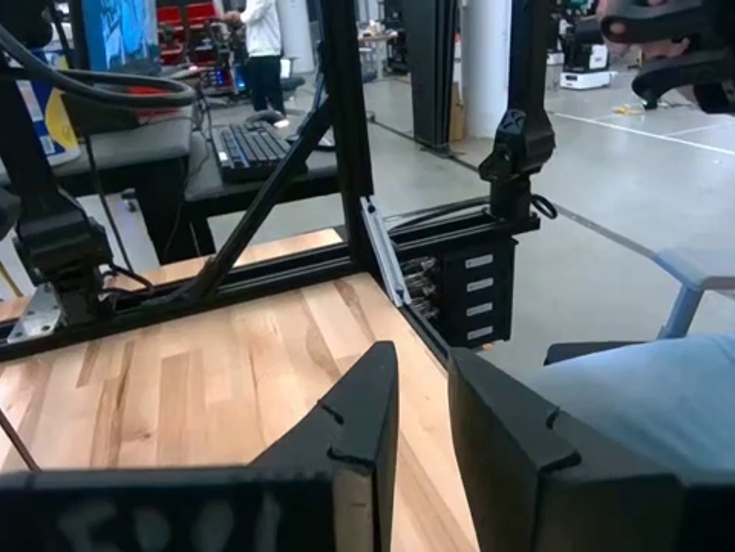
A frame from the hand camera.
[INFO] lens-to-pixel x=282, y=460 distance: 0.060m
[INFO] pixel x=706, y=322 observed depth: 1.760m
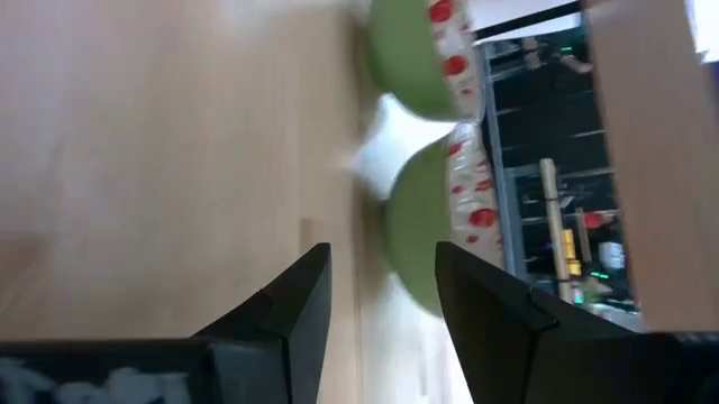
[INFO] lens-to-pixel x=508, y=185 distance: 2.864m
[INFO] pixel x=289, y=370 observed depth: 0.061m
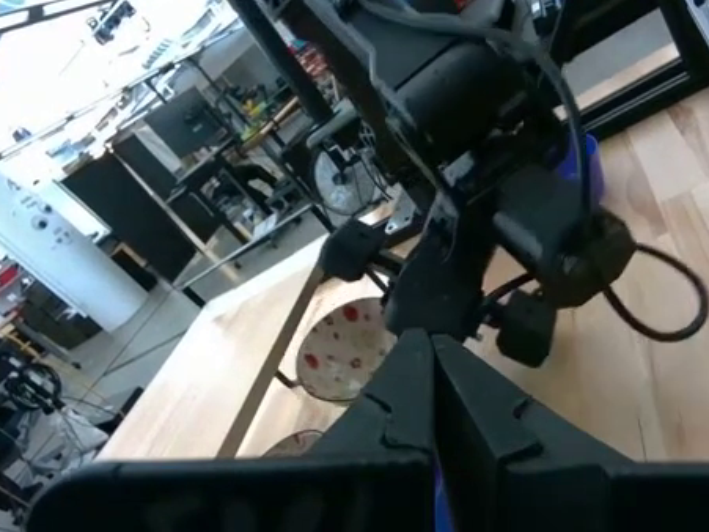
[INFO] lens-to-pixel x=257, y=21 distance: 0.939m
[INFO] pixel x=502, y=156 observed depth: 0.288m
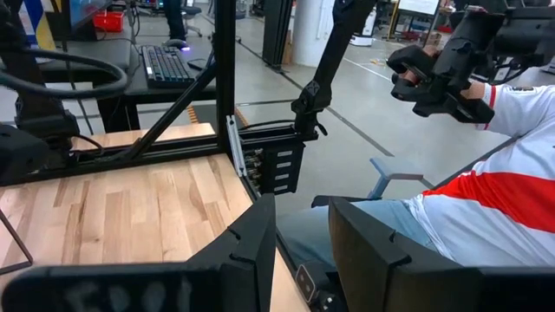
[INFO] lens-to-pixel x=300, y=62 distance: 3.889m
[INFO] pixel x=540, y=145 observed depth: 0.552m
